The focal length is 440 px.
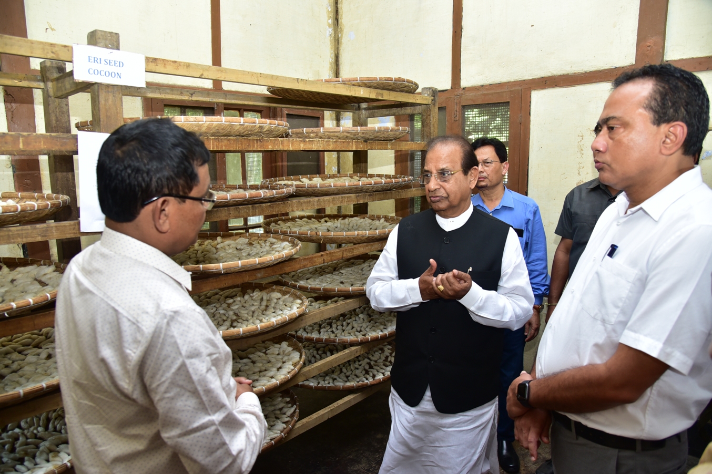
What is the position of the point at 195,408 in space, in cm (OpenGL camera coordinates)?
(-34, -36, -91)

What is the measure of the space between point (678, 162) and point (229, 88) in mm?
3636

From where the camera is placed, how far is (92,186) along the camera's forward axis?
4.83 ft

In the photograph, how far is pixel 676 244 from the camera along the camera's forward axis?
987 millimetres

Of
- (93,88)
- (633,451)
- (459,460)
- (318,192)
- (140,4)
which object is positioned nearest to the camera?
(633,451)

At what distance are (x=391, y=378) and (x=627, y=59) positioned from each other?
2660mm

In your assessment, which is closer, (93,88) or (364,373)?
(93,88)

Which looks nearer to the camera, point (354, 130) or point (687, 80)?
point (687, 80)

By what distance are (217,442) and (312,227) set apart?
2.02 meters

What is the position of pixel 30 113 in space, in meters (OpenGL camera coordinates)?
(-2.13, 0.81, -2.86)

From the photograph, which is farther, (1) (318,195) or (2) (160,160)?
(1) (318,195)

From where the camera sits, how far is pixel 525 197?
2768mm

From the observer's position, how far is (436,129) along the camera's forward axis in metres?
3.04

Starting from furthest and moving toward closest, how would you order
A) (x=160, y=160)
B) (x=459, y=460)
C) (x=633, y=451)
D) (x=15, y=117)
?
(x=15, y=117), (x=459, y=460), (x=633, y=451), (x=160, y=160)

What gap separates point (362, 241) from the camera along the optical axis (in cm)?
261

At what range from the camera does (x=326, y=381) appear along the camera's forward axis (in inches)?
107

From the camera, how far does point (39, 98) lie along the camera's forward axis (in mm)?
2922

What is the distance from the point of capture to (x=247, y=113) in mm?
4051

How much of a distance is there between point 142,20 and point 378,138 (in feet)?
7.21

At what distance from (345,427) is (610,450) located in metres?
2.10

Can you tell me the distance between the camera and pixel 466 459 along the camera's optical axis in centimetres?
185

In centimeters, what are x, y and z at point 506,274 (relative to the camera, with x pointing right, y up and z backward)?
(63, -16, -184)

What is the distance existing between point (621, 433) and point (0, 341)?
2342 millimetres
